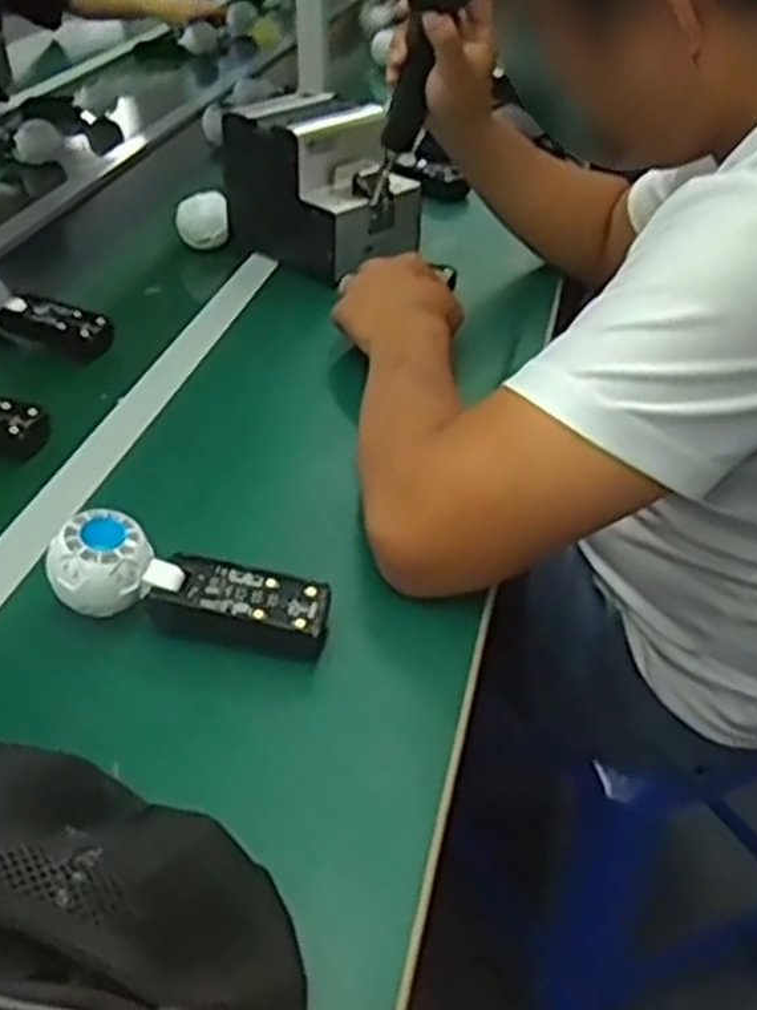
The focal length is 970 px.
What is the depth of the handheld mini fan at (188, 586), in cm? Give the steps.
Edge pixels: (45, 551), (330, 611)
Real size: about 17.7 cm
Size in the image = sqrt((330 - 45)^2 + (611 - 551)^2) = 291 px
Depth = focal length * real size / size in the image = 970 * 17.7 / 291 = 59.0 cm
